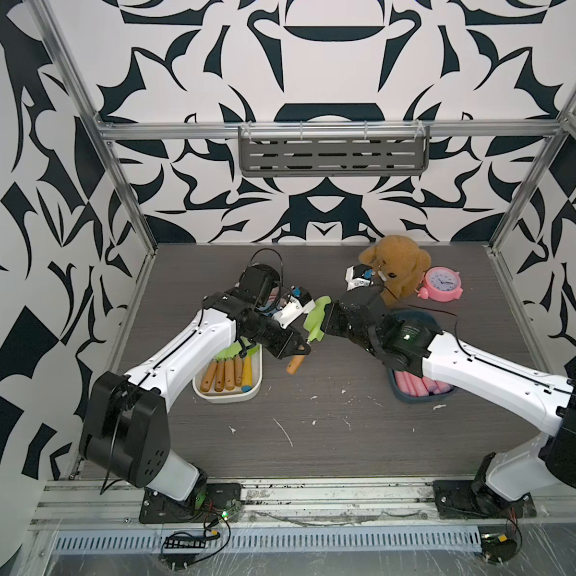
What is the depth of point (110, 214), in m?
1.031
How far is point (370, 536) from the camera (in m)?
0.720
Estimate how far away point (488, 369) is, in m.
0.496
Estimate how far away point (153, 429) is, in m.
0.439
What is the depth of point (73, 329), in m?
0.881
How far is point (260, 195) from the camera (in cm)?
113.2
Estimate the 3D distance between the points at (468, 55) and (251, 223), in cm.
74.4
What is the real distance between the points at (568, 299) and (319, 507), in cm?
79.6
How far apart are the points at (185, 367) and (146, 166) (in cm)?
76.0
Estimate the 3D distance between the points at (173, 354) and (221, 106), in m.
0.681
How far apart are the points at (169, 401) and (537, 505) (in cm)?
77.3
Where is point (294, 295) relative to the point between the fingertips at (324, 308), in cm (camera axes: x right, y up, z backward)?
-6.6, 2.9, 3.7
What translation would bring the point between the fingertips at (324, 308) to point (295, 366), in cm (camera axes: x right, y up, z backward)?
-6.5, -13.0, -1.7
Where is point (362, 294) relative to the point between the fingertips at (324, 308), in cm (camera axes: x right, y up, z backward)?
5.2, 3.7, 21.0
